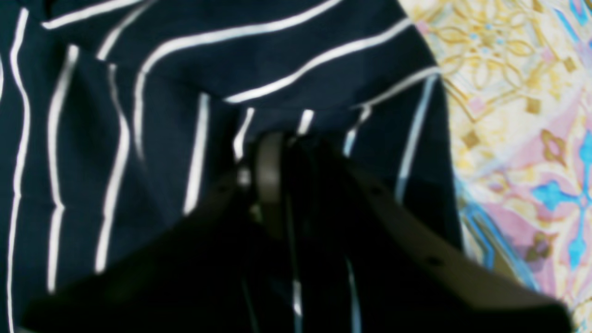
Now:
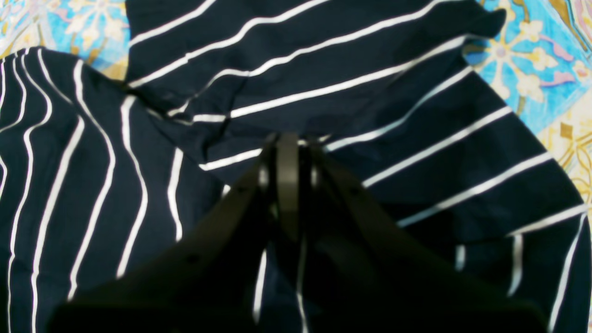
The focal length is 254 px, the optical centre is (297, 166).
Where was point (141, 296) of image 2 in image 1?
on the gripper
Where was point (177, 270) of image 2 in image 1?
on the gripper
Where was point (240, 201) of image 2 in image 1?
on the gripper
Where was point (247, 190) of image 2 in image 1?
on the gripper
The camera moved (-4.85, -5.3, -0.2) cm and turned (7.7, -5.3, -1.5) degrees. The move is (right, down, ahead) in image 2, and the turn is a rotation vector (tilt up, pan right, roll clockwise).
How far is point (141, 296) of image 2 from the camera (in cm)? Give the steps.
Match in image 1: it moves with the camera, so can't triangulate
Depth by eye: about 4.8 cm
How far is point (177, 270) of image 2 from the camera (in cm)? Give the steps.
Match in image 1: it moves with the camera, so can't triangulate
Depth by eye: about 5.4 cm
